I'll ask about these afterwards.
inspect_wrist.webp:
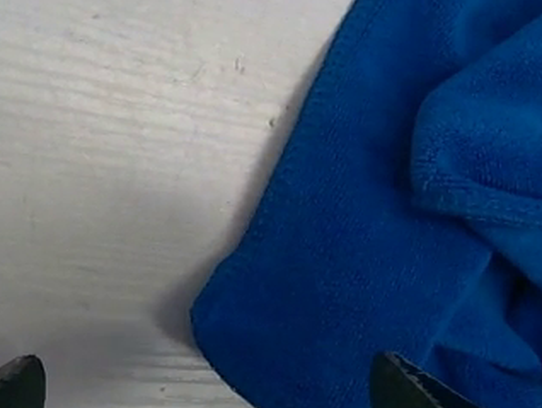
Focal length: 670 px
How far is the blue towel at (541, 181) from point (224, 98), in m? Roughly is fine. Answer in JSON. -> {"answer_m": 0.09}
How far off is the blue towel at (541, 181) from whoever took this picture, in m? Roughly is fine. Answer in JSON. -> {"answer_m": 0.18}
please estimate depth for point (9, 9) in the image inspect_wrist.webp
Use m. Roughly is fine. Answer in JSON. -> {"answer_m": 0.16}
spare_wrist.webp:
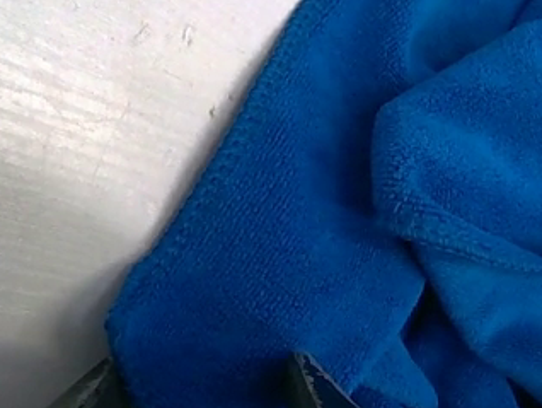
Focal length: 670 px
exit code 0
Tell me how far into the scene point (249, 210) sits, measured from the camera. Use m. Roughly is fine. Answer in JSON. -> {"answer_m": 0.15}
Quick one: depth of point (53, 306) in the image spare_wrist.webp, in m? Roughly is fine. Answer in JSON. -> {"answer_m": 0.13}
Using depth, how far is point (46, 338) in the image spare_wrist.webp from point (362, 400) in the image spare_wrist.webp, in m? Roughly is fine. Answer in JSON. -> {"answer_m": 0.09}
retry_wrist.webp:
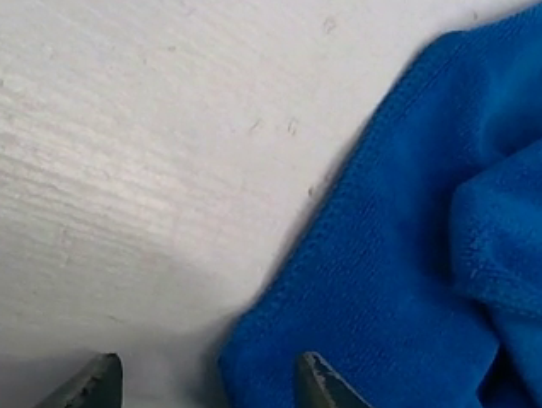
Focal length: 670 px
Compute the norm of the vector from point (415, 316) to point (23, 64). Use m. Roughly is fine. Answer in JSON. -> {"answer_m": 0.12}
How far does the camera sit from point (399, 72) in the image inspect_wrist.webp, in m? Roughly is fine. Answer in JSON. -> {"answer_m": 0.20}
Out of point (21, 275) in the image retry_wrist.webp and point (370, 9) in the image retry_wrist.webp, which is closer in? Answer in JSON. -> {"answer": "point (21, 275) in the image retry_wrist.webp"}
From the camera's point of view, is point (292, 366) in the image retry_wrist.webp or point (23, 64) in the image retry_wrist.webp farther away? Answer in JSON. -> {"answer": "point (292, 366) in the image retry_wrist.webp"}
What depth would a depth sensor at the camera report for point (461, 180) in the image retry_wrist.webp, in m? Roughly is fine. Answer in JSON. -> {"answer_m": 0.20}
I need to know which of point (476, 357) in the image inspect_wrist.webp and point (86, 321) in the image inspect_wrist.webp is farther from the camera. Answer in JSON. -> {"answer": "point (476, 357) in the image inspect_wrist.webp"}
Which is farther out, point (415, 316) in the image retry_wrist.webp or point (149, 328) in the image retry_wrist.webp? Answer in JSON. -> {"answer": "point (415, 316) in the image retry_wrist.webp"}
